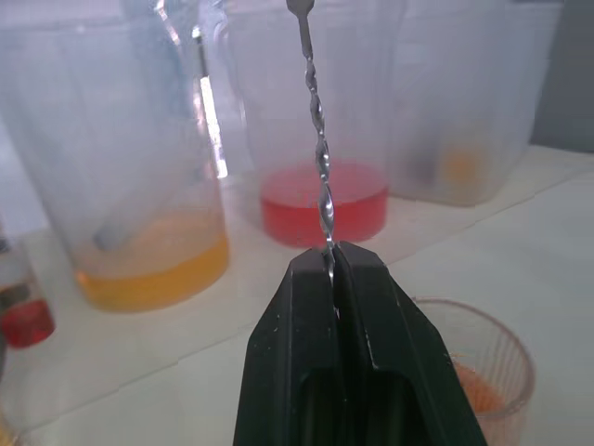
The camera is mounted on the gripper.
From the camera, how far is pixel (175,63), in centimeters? 33.3
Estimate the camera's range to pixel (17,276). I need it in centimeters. 33.4
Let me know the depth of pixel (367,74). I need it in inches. 14.7
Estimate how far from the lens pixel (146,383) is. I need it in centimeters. 28.2
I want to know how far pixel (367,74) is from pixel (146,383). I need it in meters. 0.345
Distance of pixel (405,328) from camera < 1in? nope
